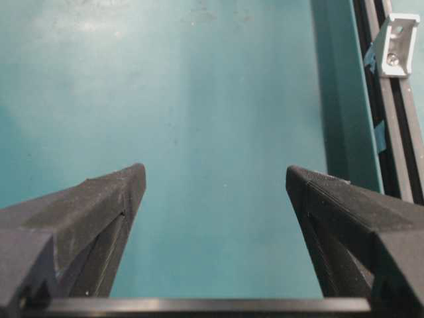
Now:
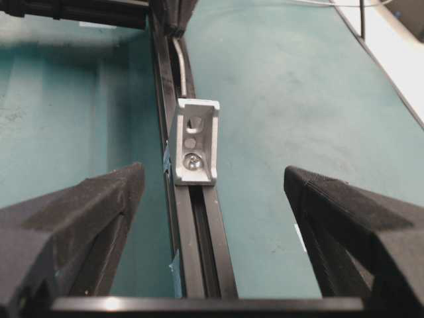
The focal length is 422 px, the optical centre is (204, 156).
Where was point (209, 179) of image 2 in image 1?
[404, 73]
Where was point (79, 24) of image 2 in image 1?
out of view
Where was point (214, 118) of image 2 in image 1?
[414, 28]
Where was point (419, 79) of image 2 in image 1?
out of view
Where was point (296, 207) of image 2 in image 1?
on the gripper
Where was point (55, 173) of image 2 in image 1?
[281, 64]
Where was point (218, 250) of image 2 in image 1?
[411, 122]
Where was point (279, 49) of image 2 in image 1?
out of view
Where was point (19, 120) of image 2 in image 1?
[249, 22]
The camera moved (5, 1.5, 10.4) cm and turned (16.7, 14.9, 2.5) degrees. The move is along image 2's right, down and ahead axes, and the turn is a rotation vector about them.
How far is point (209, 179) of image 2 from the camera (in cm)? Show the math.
Match in image 1: (404, 73)
Lens distortion: small
With the camera's turn undone = (404, 73) rotated by (-16.7, -14.9, -2.5) degrees = (279, 194)
Parallax in x = 279 - 209 = 70 px
Pixels from centre = 279 - 204 = 75 px
Depth = (focal length · move right - pixels from centre · move ahead) / parallax = (422 · 5 - 75 · 10.4) / 70 = (2110 - 780) / 70 = 1330 / 70 = 19.0 cm
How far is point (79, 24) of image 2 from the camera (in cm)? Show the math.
Match in image 1: out of view, so can't triangulate
Depth by eye ≈ 32.7 cm
